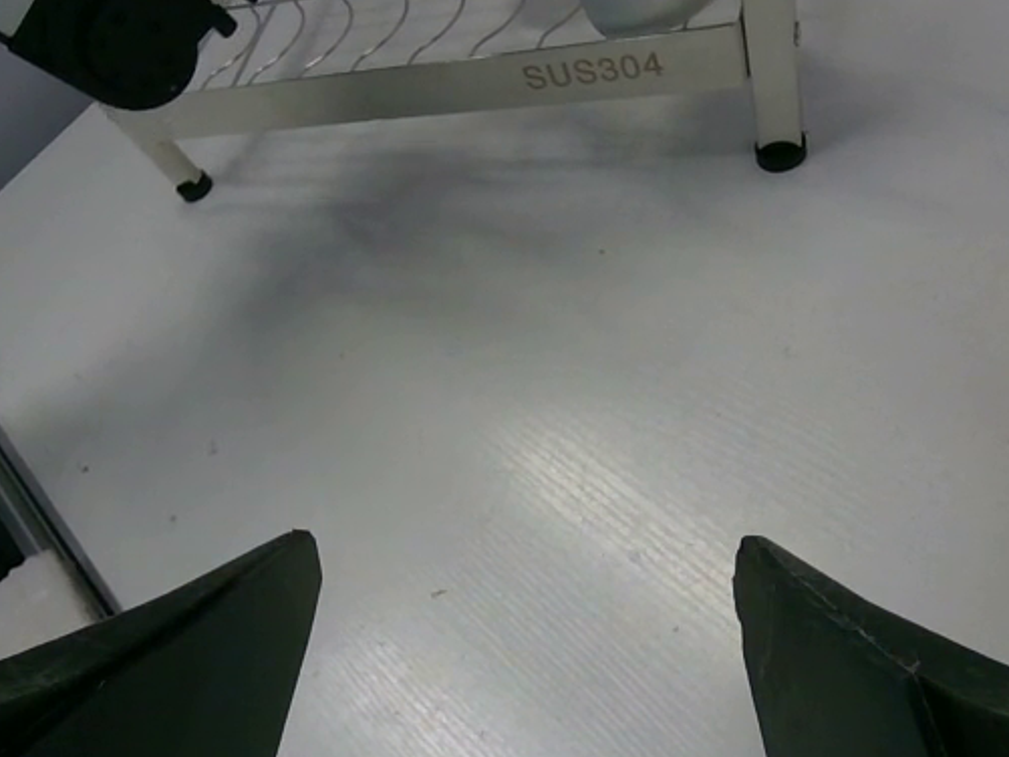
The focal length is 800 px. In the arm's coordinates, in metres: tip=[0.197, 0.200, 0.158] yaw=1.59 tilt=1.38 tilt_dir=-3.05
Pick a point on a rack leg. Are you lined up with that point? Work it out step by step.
Rack leg: pixel (768, 19)
Spot straight below the gripper: (689, 705)
Error right in the image ≈ 0.067 m
Error up in the image ≈ 0.249 m
Image right, in the arm's axes = (cos(yaw), sin(yaw)) = (cos(1.59), sin(1.59)) = (-0.019, 1.000)
Image up, in the arm's axes = (-sin(yaw), cos(yaw)) = (-1.000, -0.019)
Move = error right * image right + error up * image up = 0.067 * (-0.019, 1.000) + 0.249 * (-1.000, -0.019) = (-0.250, 0.062) m
Target = tip + move = (0.197, 0.200) + (-0.250, 0.062) = (-0.053, 0.262) m
Distance to move = sqrt((-0.250)^2 + 0.062^2) = 0.258 m
Lined up (within 0.02 m)? 0.258 >= 0.02, so no
